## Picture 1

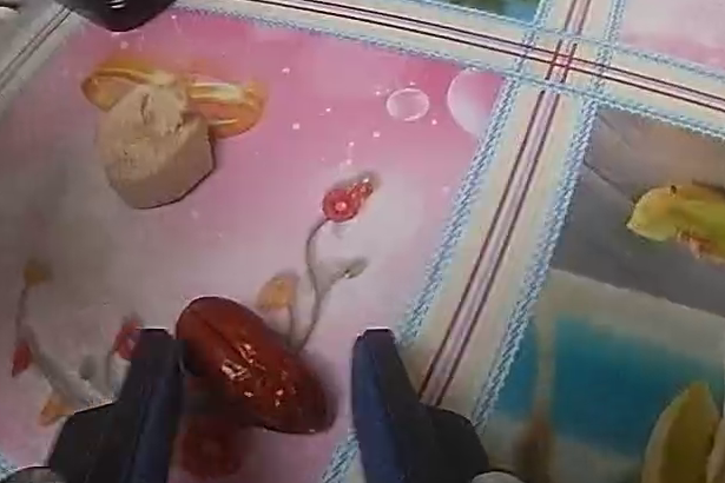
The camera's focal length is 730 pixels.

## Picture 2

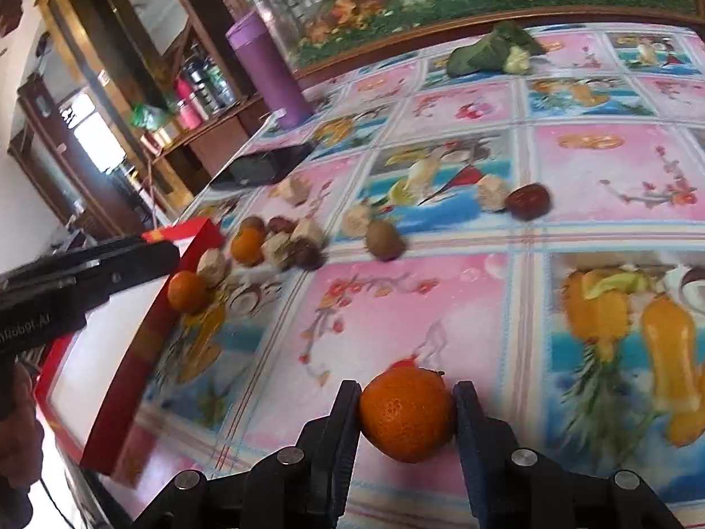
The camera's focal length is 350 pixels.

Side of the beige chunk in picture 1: left.
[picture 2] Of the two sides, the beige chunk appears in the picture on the right.
